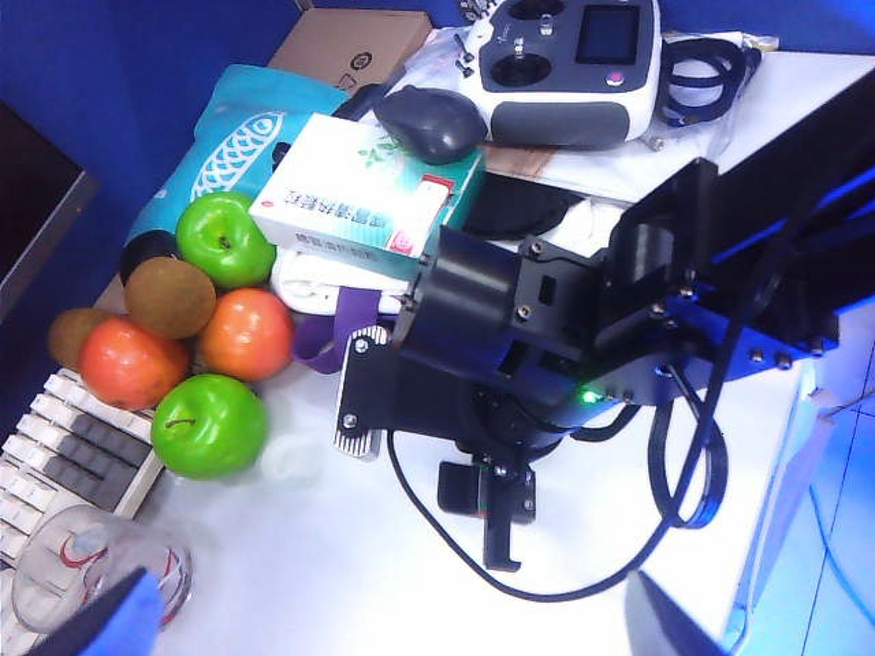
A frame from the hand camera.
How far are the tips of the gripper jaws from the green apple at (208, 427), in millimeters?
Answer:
398 millimeters
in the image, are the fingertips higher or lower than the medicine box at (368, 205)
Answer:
lower
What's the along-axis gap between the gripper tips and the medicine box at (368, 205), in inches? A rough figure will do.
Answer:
15 inches
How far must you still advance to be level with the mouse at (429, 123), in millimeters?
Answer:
390 millimeters
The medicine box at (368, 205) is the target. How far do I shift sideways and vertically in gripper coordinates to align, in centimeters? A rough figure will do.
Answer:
5 centimeters to the left and 6 centimeters down
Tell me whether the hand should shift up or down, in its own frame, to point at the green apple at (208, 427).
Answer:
down
